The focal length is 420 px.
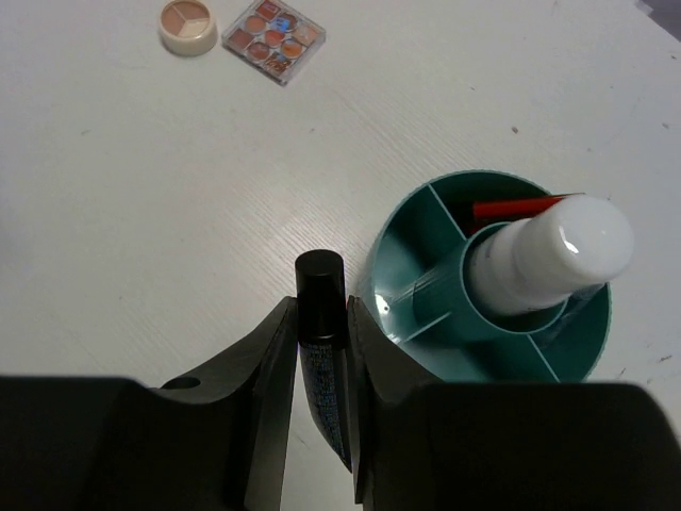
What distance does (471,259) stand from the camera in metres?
0.222

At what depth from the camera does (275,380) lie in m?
0.094

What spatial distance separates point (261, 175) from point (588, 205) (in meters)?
0.253

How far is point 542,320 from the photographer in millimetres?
221

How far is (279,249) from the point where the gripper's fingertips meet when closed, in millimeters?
191

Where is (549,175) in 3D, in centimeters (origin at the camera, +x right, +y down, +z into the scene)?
(18.9, -7.9, 37.6)

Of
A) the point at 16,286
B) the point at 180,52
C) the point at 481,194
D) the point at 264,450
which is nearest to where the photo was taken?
the point at 264,450

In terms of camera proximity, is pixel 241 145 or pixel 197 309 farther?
pixel 241 145

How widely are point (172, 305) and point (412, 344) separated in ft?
0.597

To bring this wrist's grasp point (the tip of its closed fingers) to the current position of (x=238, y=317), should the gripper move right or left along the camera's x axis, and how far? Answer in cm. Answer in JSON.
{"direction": "left", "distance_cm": 7.1}

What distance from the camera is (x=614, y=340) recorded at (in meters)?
0.344

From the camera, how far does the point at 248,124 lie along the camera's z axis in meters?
0.358

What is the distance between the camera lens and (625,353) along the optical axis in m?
0.342

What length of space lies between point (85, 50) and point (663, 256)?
0.541 meters

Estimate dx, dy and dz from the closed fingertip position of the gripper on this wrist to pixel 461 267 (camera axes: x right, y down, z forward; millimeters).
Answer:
(70, -13, 69)

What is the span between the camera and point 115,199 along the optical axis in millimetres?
330

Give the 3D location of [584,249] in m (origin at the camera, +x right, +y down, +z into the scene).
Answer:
(0.091, -0.005, 0.154)

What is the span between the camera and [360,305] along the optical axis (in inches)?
5.35

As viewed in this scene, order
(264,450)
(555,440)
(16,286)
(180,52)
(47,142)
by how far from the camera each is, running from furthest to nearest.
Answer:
1. (180,52)
2. (47,142)
3. (16,286)
4. (264,450)
5. (555,440)

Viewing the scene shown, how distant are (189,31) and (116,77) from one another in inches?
2.94

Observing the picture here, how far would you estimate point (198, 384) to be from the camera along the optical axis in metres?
0.073

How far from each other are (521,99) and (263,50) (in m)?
0.245

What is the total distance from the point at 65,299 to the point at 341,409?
25.9 cm

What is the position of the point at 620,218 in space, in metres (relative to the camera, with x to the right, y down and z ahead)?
(0.109, -0.017, 0.160)

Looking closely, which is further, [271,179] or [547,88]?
[547,88]

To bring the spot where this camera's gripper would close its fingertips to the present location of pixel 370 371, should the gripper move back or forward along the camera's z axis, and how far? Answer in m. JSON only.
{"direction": "back", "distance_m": 0.067}
